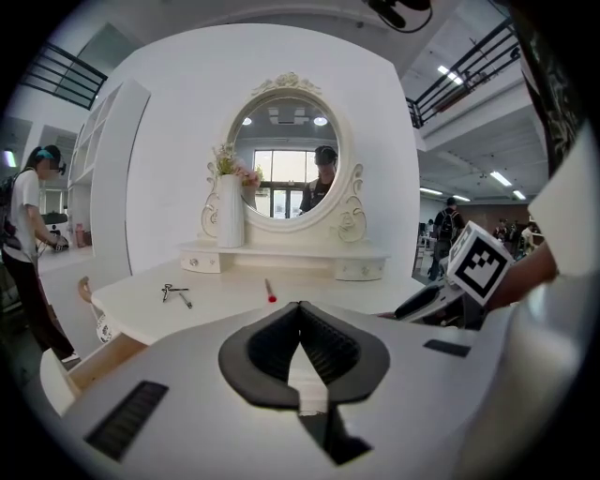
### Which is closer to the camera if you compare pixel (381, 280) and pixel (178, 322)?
Pixel (178, 322)

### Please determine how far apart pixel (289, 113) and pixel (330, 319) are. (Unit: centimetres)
71.5 cm

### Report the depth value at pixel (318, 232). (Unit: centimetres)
52.5 cm

